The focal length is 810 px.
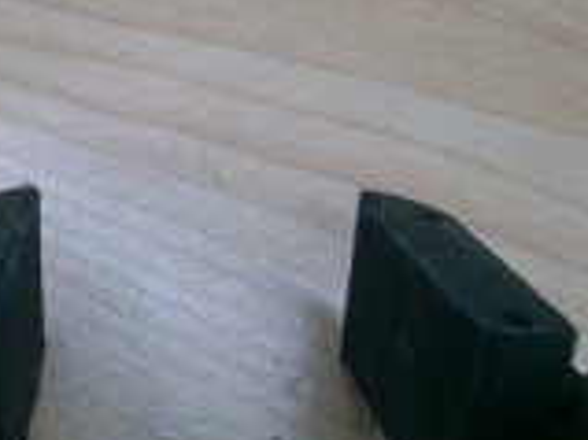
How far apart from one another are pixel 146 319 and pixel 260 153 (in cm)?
3.3

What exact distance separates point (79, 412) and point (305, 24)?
0.08 m

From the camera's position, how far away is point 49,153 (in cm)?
12.1

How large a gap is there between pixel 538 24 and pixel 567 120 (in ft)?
0.07

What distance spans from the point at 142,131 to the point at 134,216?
16 millimetres

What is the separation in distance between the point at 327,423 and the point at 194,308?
23 mm

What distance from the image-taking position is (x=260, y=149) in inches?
5.03

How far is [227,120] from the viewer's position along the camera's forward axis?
0.426 ft

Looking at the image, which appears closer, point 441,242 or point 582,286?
point 441,242

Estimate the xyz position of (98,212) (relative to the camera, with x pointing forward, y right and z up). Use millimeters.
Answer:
(117, -29, 1)

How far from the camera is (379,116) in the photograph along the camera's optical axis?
0.14 meters

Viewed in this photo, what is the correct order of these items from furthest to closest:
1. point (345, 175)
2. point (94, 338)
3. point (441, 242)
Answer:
point (345, 175), point (94, 338), point (441, 242)

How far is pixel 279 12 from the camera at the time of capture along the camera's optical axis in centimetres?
14.4

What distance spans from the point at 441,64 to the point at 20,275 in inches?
3.49

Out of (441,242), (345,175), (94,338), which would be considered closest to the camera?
(441,242)

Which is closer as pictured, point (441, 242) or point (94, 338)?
point (441, 242)

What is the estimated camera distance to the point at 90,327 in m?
0.11

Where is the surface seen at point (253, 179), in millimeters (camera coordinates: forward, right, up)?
(125, -7, 6)

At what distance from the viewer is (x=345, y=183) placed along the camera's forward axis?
0.13 m

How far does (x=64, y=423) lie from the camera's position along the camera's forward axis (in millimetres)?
101

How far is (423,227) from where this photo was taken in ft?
0.29

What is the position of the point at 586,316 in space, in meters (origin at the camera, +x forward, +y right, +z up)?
(0.123, 0.040, -0.014)
